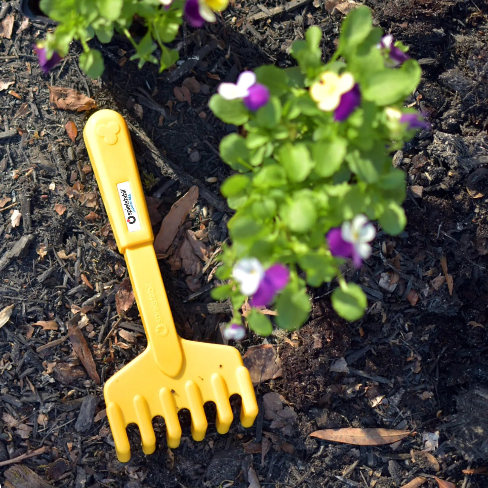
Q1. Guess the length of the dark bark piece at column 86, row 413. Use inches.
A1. I make the dark bark piece at column 86, row 413 about 1.1 in.

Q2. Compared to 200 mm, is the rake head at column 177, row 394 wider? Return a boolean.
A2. false

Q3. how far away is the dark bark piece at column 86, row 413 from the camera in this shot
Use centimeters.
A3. About 53.4 cm from the camera.

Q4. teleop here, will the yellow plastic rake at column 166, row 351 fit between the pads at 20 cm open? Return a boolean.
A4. true

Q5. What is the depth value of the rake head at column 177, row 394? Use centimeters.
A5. About 51.4 cm from the camera.

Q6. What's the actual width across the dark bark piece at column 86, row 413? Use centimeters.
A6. Close to 1.1 cm.

